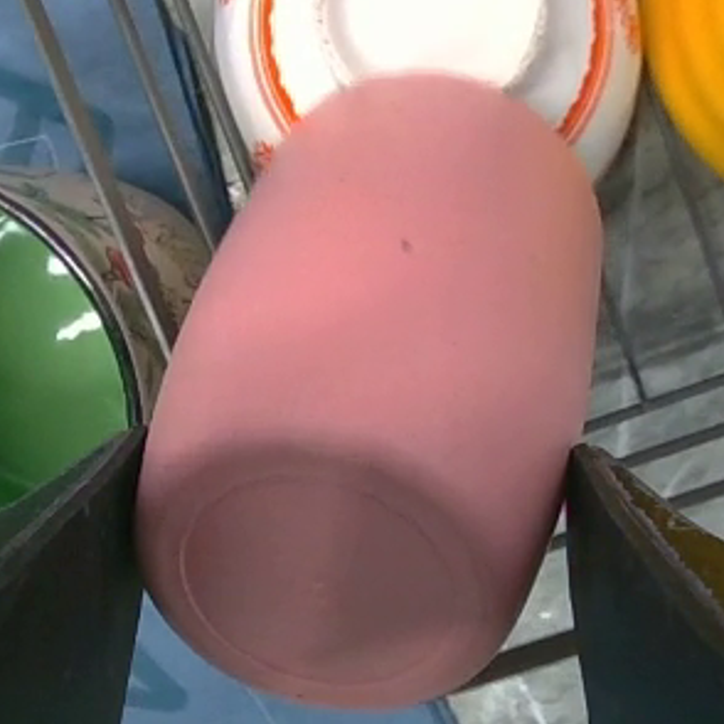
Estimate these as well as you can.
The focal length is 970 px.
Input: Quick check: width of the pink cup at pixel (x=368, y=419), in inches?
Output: 2.3
